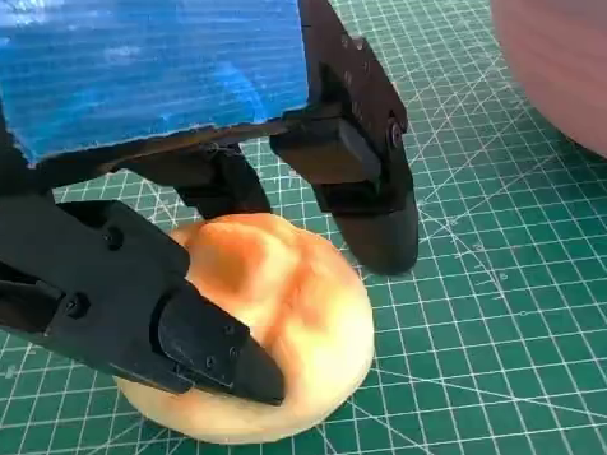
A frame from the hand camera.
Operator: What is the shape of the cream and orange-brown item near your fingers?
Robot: It is roughly round, with a bumpy top.
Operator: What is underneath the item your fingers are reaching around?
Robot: A green mat with white grid lines is underneath it.
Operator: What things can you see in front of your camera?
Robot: Black gripper fingers, blue covering, bread-like bun, green gridded mat, pink rounded object
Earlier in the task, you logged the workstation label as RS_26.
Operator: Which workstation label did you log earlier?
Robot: RS_26
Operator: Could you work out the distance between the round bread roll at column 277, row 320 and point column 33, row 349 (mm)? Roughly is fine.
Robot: 112 millimetres
